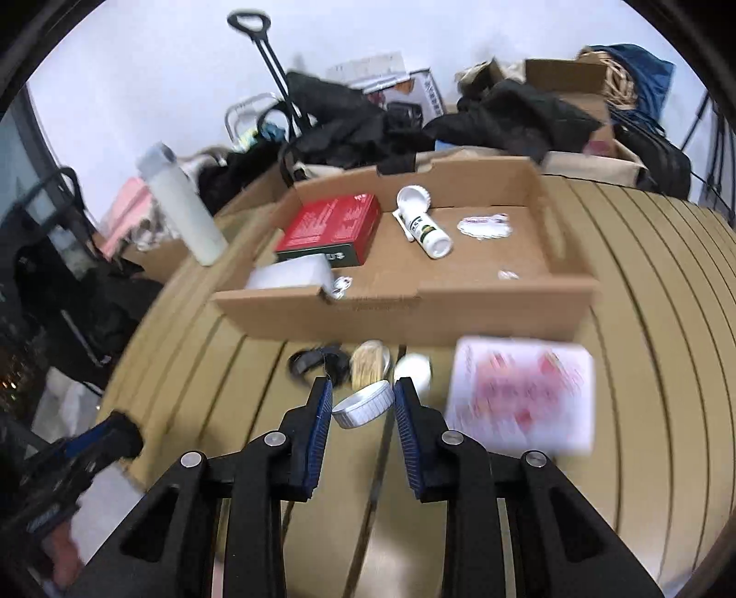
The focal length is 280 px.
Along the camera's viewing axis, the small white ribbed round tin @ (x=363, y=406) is 114 mm out.
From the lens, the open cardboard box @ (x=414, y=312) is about 188 mm away.
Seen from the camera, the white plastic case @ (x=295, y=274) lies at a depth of 262 mm.
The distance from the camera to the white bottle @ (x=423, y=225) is 274 mm.
